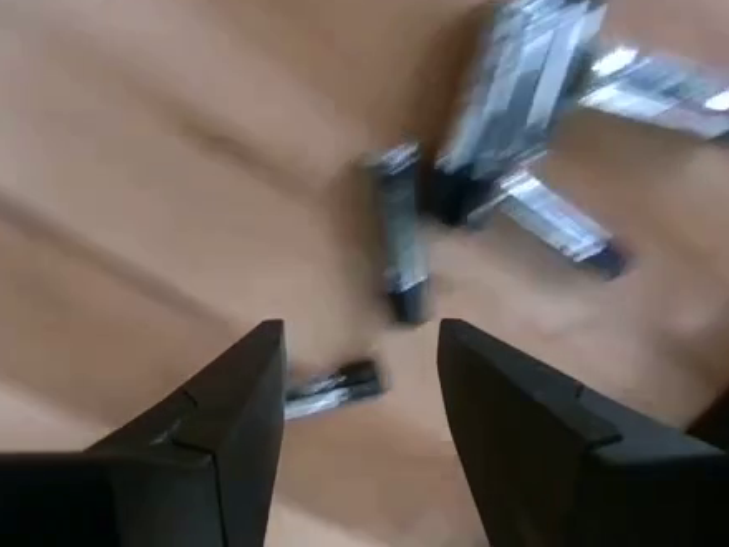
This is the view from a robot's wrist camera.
Which is nearer the right edge of the frame, the silvery battery at (648, 88) or the black-and-copper battery at (395, 164)?
Options: the silvery battery | the black-and-copper battery
the silvery battery
When the silvery battery at (648, 88) and the black-and-copper battery at (395, 164) are slid together sideways, which edge of the black-and-copper battery at (395, 164) makes contact, right or left?
Options: right | left
right
